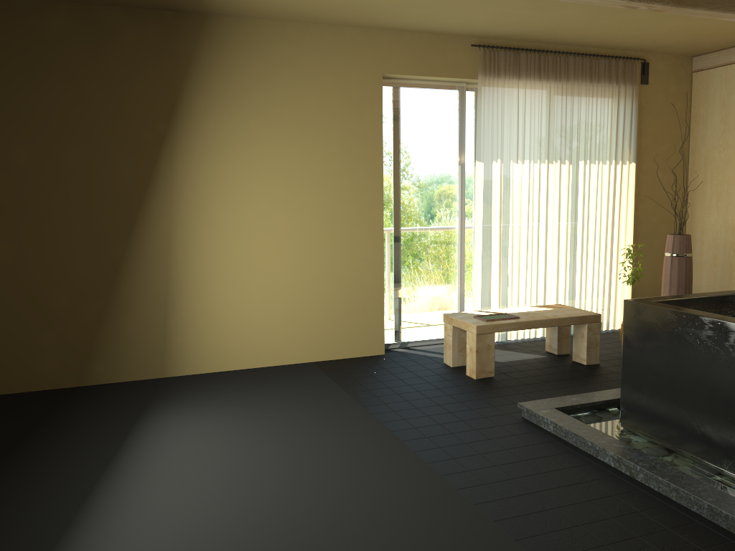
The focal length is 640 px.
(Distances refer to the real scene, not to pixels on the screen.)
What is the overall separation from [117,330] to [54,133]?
143cm

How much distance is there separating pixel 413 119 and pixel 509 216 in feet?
3.97

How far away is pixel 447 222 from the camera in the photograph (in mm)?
5661

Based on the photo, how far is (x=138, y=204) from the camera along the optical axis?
458cm

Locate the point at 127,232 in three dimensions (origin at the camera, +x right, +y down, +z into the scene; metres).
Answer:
(-1.72, -0.24, 4.57)

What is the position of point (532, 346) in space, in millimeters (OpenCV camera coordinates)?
(1448, 713, 5596)

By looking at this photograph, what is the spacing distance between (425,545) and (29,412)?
2849 mm

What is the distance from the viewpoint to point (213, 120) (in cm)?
470

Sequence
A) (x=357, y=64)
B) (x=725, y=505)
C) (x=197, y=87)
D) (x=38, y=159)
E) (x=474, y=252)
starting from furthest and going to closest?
(x=474, y=252), (x=357, y=64), (x=197, y=87), (x=38, y=159), (x=725, y=505)

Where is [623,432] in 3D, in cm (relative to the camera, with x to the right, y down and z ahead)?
(142, 93, 354)

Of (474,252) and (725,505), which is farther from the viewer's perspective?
(474,252)

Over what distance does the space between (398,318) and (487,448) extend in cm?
230

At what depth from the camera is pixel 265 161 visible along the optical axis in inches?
192

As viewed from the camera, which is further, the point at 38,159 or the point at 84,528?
the point at 38,159

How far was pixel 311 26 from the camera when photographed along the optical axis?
4.89 meters

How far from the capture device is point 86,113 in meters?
4.40

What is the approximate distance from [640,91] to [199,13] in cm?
409

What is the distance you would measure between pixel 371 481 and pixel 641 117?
472cm

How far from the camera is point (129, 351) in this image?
466cm

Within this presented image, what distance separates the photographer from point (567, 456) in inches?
128

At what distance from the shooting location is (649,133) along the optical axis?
6145 millimetres

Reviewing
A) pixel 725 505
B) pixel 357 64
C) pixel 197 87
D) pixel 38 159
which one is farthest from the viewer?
pixel 357 64

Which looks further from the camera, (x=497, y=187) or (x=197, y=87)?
(x=497, y=187)
